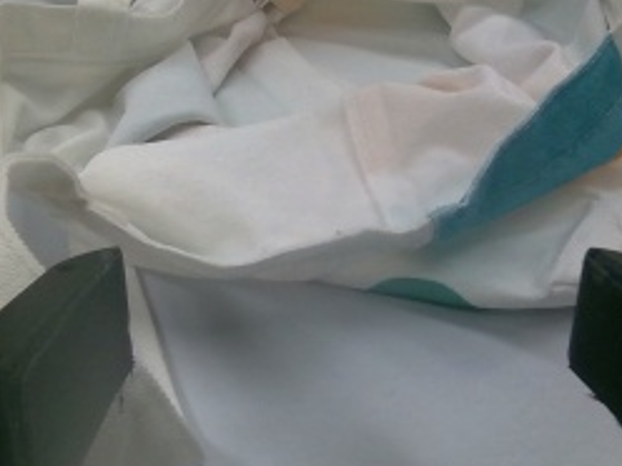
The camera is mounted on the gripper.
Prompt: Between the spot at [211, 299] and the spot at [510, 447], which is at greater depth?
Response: The spot at [211, 299]

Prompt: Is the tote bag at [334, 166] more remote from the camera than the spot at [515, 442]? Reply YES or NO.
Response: YES

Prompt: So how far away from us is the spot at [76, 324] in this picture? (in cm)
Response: 7.5 cm

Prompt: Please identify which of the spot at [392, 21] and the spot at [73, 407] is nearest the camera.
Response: The spot at [73, 407]

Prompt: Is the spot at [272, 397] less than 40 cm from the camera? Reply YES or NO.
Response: YES

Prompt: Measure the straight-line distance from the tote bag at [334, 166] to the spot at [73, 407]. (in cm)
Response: 16.6 cm

